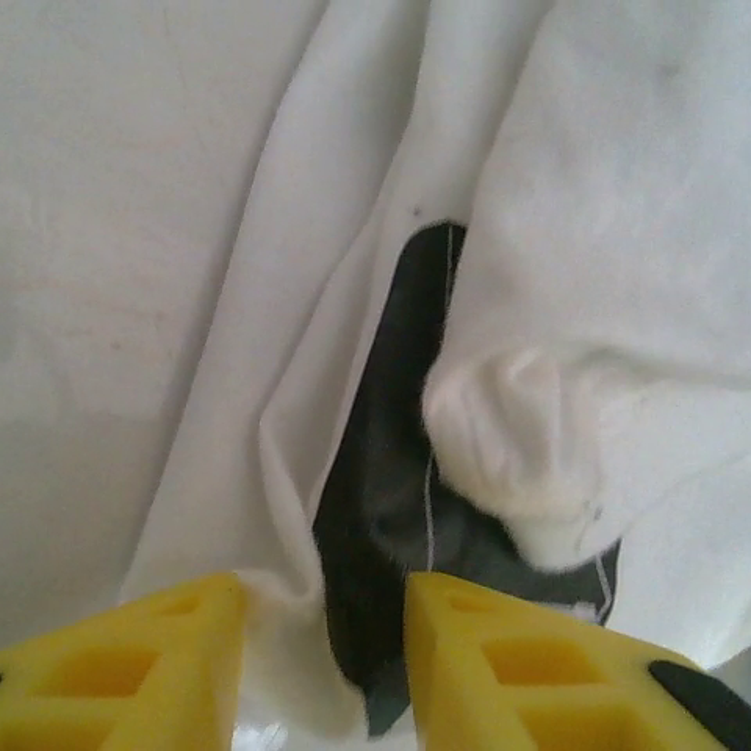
Up-down offset from the TCP line to the cloth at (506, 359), per the wrist camera, in mm? Answer: 37 mm up.
Which way must you shift to be aligned with the cloth: left or right? Answer: Right.
Quick check: fingertips to the cloth, along the approach axis, how far, in mm? Answer: 9 mm.
